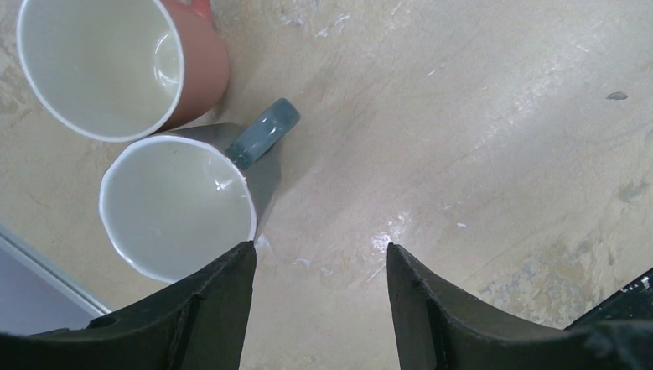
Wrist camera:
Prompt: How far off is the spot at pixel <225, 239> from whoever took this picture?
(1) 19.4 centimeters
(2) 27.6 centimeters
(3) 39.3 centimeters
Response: 1

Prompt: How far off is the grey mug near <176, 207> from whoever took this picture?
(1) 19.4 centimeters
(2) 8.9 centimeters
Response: 1

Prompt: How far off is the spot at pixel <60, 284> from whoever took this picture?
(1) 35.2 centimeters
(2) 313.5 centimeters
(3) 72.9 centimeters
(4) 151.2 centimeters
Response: 1

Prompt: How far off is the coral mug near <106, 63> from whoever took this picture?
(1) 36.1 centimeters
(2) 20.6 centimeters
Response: 2

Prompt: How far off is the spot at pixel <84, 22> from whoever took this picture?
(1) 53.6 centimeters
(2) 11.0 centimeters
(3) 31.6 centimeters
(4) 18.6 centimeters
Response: 4

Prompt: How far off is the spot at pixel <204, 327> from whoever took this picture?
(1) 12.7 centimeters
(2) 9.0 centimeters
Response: 2

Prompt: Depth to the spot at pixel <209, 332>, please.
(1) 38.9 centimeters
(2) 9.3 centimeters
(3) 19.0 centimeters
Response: 2

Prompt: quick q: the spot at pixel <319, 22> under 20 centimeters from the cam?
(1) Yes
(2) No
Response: 2

